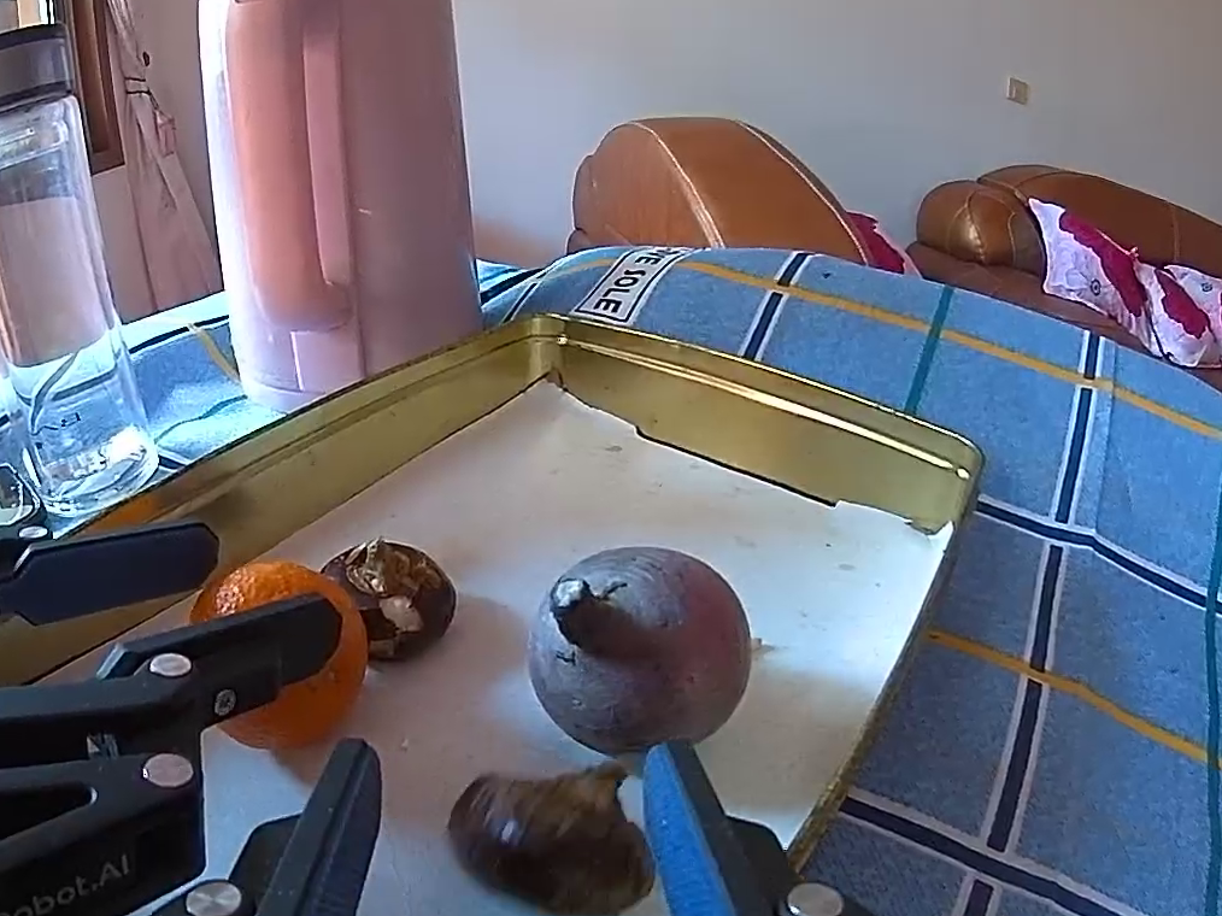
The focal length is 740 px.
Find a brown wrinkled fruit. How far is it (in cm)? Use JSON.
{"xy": [401, 589], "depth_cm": 20.4}
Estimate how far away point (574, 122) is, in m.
2.027
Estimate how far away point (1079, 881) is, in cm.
13.5
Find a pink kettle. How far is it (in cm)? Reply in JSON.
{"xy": [341, 192], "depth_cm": 28.3}
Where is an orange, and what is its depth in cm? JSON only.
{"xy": [315, 704], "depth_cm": 16.9}
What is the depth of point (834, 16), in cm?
172.2
